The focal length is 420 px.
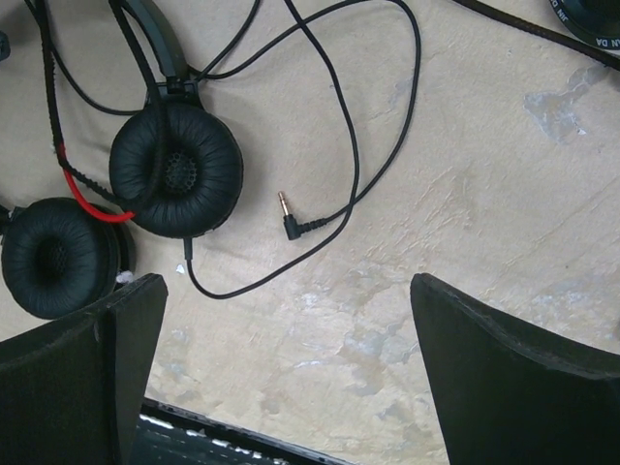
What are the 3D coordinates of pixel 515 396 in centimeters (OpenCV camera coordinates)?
(4.0, 3.2, 8.2)

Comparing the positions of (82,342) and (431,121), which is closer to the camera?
(82,342)

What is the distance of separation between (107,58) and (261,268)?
0.484 feet

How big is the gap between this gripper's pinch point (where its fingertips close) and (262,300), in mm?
115

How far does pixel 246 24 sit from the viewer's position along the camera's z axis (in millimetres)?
224

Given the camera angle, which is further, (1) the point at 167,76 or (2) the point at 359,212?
(2) the point at 359,212

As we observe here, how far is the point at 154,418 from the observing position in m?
0.279

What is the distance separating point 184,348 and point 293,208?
11.7 cm

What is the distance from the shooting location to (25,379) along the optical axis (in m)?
0.069

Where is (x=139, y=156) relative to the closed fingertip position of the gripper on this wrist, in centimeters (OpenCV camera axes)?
(-7.6, -5.5, 5.5)

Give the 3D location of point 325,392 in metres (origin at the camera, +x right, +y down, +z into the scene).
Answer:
(0.010, 0.104, 0.272)

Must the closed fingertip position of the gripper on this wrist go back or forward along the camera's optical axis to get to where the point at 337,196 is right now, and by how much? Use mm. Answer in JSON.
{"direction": "forward", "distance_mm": 94}

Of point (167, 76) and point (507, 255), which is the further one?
point (507, 255)

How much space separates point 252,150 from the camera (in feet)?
0.784

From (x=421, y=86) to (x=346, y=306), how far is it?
0.434 ft

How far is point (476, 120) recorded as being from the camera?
23.1 centimetres

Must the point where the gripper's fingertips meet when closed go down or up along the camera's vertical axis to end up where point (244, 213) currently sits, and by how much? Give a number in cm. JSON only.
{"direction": "up", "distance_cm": 2.9}

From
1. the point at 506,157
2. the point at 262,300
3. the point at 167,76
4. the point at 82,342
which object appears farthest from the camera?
the point at 262,300

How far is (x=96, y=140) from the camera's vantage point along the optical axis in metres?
0.240

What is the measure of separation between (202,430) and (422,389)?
0.149m

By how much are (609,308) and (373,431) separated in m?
0.162

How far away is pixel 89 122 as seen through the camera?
0.238 meters

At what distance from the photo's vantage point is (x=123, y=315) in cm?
11.0

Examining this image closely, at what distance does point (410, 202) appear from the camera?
0.242 meters

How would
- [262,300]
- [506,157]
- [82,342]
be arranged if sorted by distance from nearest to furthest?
1. [82,342]
2. [506,157]
3. [262,300]

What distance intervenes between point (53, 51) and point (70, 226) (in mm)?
99

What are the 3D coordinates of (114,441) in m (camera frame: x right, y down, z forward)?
(-0.050, 0.054, 0.104)
